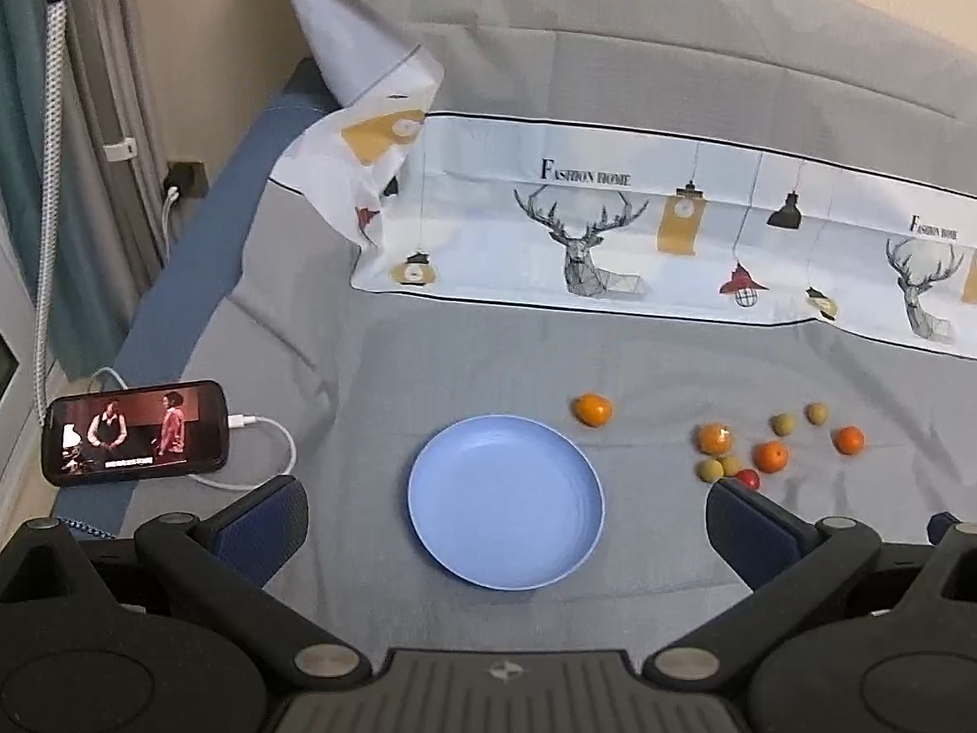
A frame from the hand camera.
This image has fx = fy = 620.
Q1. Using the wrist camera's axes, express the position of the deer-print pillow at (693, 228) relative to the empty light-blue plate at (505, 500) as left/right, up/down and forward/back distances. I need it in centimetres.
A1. right 26.6cm, then up 31.3cm, then forward 26.3cm

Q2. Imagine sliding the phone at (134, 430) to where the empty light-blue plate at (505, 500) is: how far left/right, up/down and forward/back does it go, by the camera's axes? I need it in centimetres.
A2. right 27.3cm, then down 9.1cm, then forward 19.4cm

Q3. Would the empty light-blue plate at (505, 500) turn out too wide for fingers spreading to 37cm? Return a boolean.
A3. false

